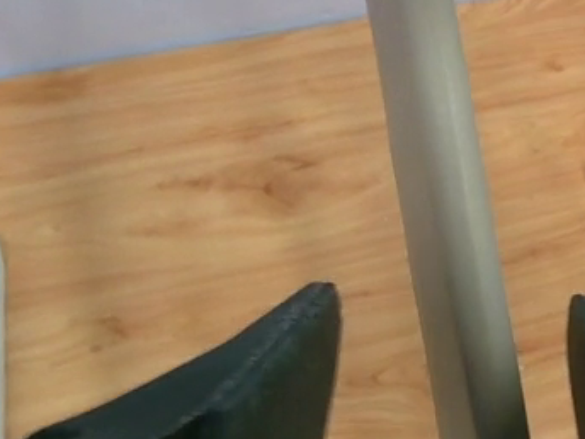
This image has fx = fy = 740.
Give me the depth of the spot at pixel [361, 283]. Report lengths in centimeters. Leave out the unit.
59.0
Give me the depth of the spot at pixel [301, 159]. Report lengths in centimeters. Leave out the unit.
63.6
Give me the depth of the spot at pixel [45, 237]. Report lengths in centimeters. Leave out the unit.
62.5
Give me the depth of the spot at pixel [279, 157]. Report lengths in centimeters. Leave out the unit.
63.8
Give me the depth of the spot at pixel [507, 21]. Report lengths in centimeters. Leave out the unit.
67.8
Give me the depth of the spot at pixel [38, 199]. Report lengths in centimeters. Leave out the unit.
63.8
